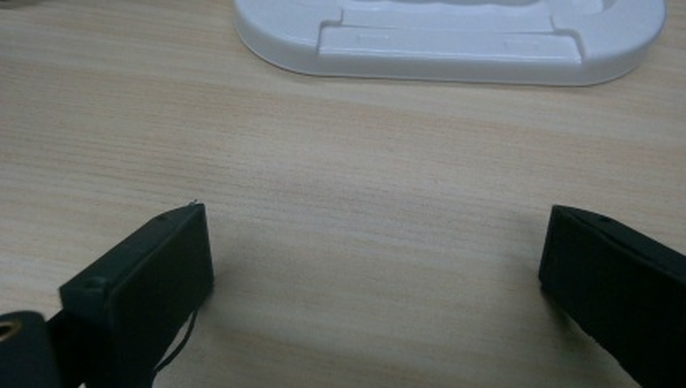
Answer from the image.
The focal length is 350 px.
Estimate the camera's range to the lid at column 452, row 31. (Unit: centimeters) No need to be exact.
It's roughly 13 cm from the lens.

Estimate the camera's range to the point at column 447, row 244. (Unit: centimeters) No need to be exact.
Around 10 cm.

Which sits in front relative to the camera, the point at column 453, row 350 or the point at column 536, row 147?
It looks like the point at column 453, row 350 is nearer.

Work out how far the point at column 614, row 199 is from the camera's viewpoint. (Unit: centimeters) No need to be exact.
About 11 cm from the camera.

distance camera the point at column 329, row 152
(Unit: centimeters) No need to be exact.
The point at column 329, row 152 sits about 12 cm away.

what depth is the point at column 567, row 251 at
(Unit: centimeters) No need to be exact.
7 cm or so.

Tell me the distance between the camera and the point at column 340, row 246. (Unit: centimeters) No need to be exact.
It's roughly 10 cm from the lens.

